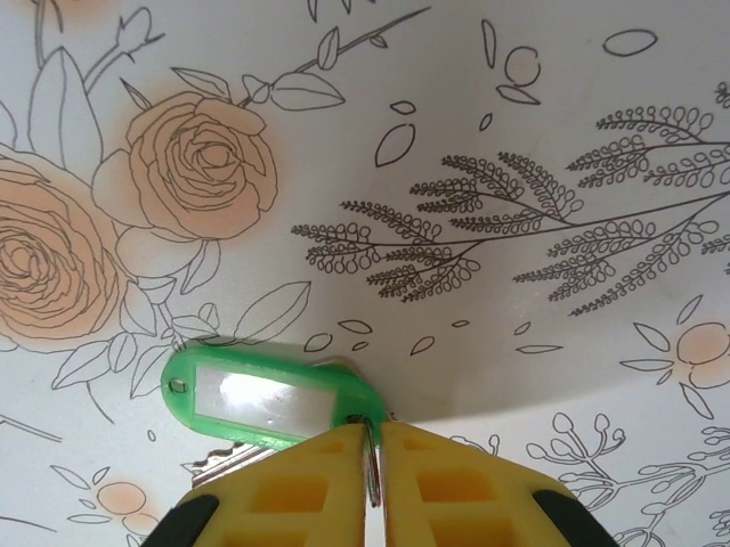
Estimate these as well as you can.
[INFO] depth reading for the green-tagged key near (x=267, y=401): 94 millimeters
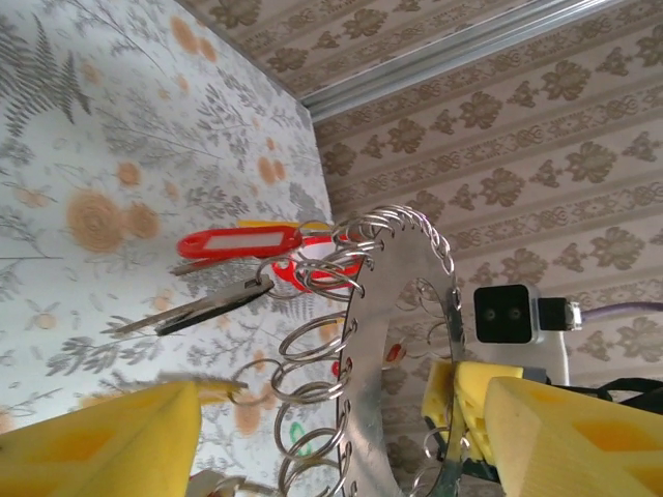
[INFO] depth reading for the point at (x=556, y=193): 653 millimeters
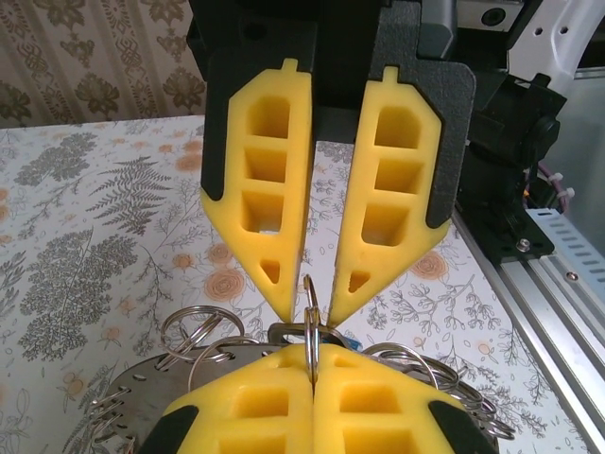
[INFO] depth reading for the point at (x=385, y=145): 101 millimeters
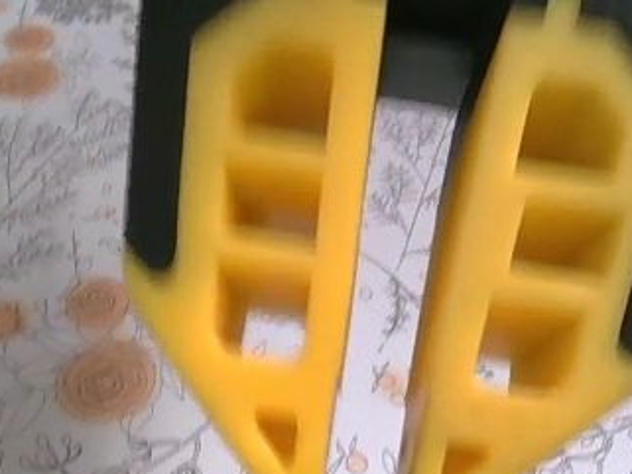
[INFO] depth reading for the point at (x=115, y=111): 425 millimeters
